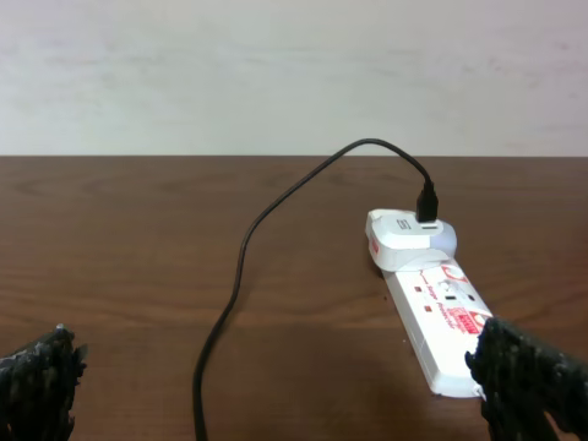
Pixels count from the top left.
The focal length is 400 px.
[request] Range to the spot at pixel (425, 161)? Answer in a sentence.
[reply] It's about 597mm away.
[request] Range to the spot at pixel (183, 259)? Answer in a sentence.
[reply] It's about 385mm away.
[request] Range to the spot at pixel (174, 353)? Answer in a sentence.
[reply] It's about 291mm away.
